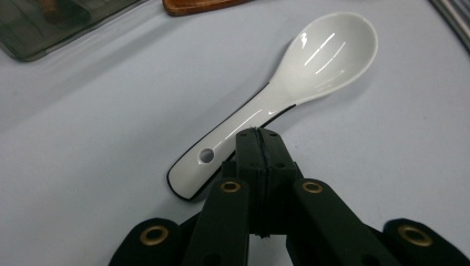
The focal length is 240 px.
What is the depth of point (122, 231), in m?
0.099
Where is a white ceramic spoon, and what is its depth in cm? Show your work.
Pixel: (310, 61)
Edges: (170, 169), (371, 23)
Size in the image = √((371 − 170)² + (169 − 23)²) = 248 px
True size ≈ 13.1 cm
Distance = focal length × true size ÷ size in the image = 240 × 13.1 ÷ 248 = 12.7 cm
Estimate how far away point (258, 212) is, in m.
0.075
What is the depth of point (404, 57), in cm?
15.6
